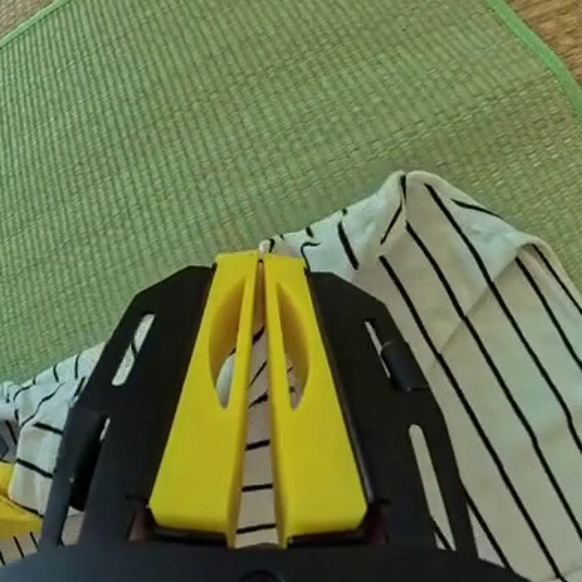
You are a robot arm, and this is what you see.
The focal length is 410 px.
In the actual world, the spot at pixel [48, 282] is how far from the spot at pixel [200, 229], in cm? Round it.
12 centimetres

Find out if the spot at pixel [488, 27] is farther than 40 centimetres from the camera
No

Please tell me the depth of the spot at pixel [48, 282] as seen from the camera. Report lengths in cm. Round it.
27 centimetres

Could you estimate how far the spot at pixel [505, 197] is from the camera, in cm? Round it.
23 centimetres

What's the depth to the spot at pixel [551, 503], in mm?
200 millimetres

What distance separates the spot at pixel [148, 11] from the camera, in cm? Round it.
29 centimetres

